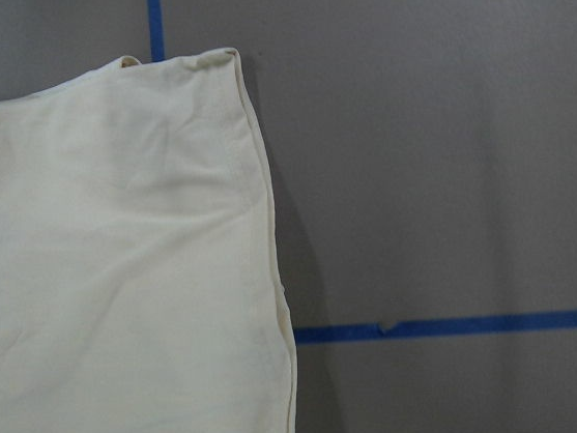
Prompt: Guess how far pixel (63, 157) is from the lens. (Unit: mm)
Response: Around 337 millimetres

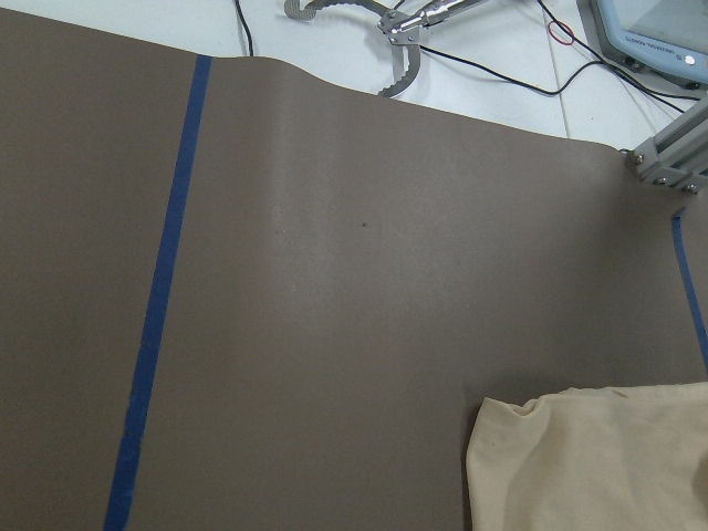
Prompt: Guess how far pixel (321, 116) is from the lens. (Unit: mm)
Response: Around 372 millimetres

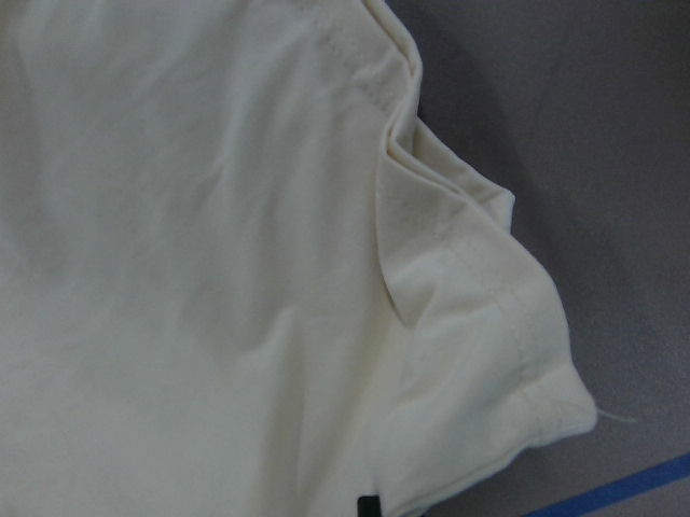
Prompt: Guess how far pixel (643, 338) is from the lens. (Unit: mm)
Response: Around 209 millimetres

